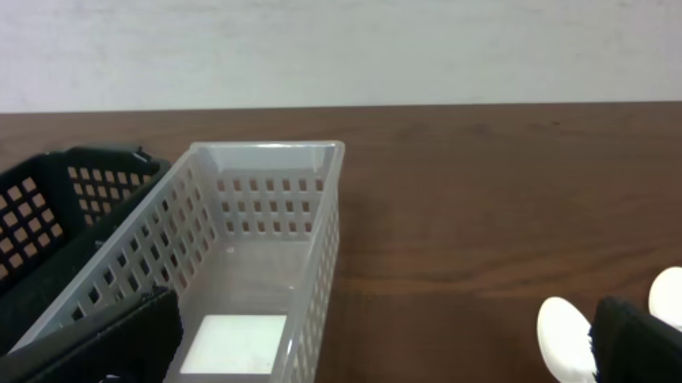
If the camera wanted to lean toward the black basket @ <79, 178>, which way would it lean, left or right? Answer: Left
Of two statements, 'the white spoon @ <563, 323> is left of the centre' and 'the white spoon @ <563, 323> is right of the centre', which is false, the first or the second? Answer: The first
